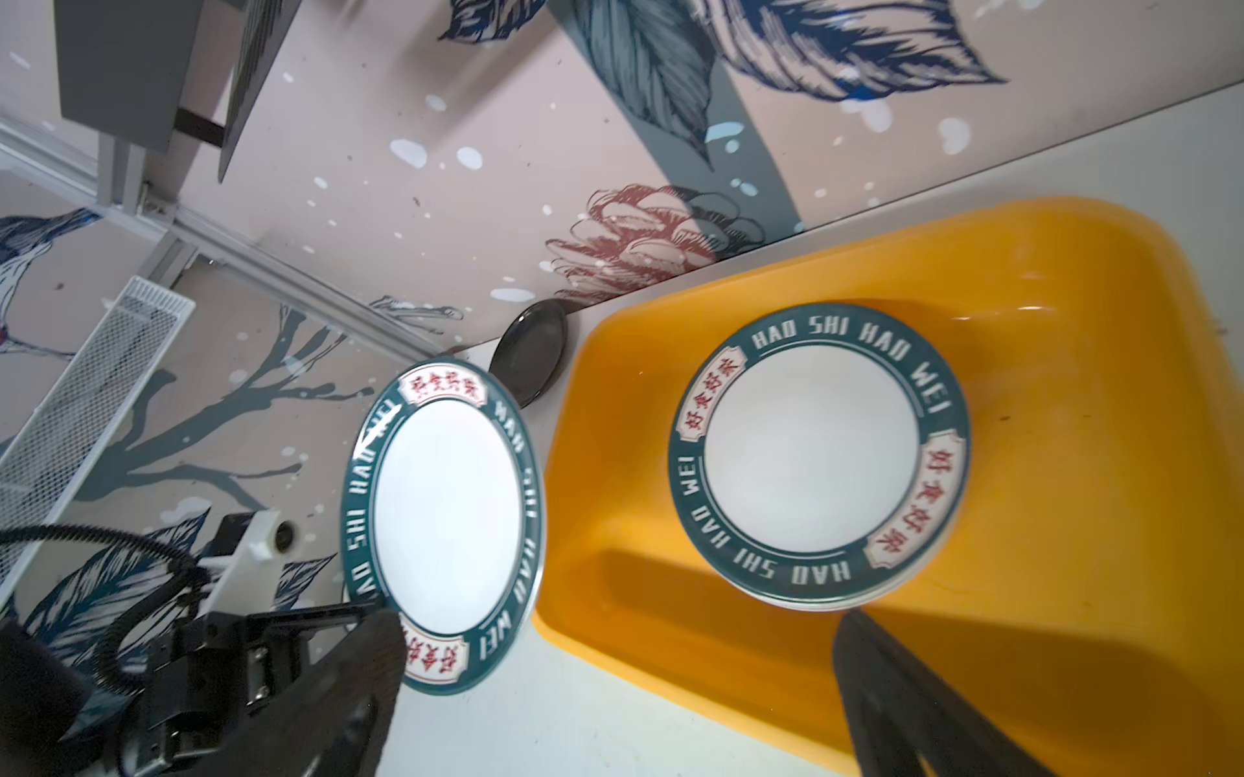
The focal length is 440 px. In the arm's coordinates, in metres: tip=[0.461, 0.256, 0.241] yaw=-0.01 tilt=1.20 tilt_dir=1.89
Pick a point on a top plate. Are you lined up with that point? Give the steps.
Top plate: at (823, 438)
Where the gripper would land if lowered straight down: (874, 675)
Gap right in the image: about 0.015 m, ignoring height (the point only appears left of the landing spot because of the viewpoint)
Gap up in the image: about 0.117 m
Image right, in the arm's axes = (cos(yaw), sin(yaw)) = (cos(-0.01), sin(-0.01)) = (1.000, -0.010)
Image up, in the arm's axes = (-sin(yaw), cos(yaw)) = (0.010, 1.000)
Move = gap right * image right + gap up * image up = 0.015 * (1.000, -0.010) + 0.117 * (0.010, 1.000) = (0.016, 0.117) m
New position = tip + move = (0.461, 0.256) + (0.016, 0.117) = (0.477, 0.373) m
Length of the move = sqrt(0.016^2 + 0.117^2) = 0.118 m
Lined up (within 0.02 m)? 0.118 >= 0.02, so no
